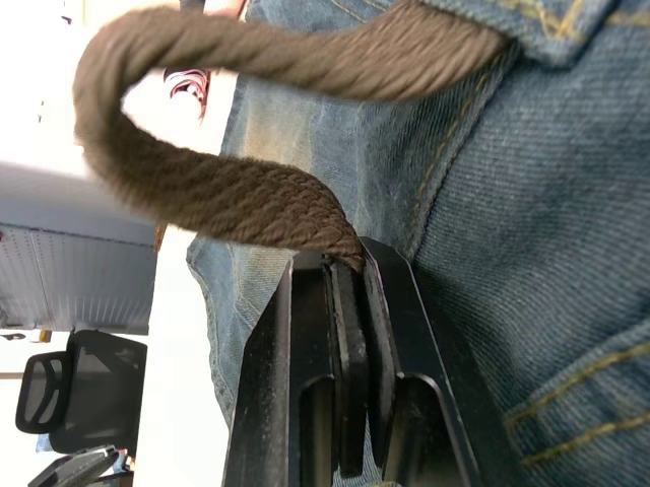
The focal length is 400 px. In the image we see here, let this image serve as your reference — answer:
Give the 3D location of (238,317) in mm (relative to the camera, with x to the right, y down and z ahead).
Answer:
(-52, 48, 239)

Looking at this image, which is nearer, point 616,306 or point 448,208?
point 616,306

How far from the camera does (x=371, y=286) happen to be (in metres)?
0.07

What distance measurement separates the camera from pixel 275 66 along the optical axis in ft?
0.18

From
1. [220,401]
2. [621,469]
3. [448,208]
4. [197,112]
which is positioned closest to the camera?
[621,469]

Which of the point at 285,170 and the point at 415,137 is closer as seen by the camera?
the point at 285,170

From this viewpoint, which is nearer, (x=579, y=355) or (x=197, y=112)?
(x=579, y=355)

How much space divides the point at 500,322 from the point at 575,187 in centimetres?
2.8

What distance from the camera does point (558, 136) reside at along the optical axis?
0.198ft

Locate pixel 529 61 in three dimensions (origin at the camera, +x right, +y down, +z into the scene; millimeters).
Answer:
(32, -28, 63)

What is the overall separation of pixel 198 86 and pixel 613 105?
589 mm

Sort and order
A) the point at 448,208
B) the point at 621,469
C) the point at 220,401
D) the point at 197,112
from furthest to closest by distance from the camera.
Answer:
1. the point at 197,112
2. the point at 220,401
3. the point at 448,208
4. the point at 621,469

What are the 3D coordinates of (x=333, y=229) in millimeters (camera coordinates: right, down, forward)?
(1, -1, 71)

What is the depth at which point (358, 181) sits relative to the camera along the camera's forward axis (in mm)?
121

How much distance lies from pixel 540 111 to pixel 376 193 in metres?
0.05

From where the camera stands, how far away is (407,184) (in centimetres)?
9.4

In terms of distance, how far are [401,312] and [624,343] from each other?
0.03 meters

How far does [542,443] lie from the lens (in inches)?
2.58

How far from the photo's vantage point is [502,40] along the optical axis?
0.06 m

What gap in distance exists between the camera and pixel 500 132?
0.226 ft

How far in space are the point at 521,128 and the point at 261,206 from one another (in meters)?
0.04

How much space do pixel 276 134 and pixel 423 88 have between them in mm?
178

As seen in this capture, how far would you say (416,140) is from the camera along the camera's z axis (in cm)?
9.0
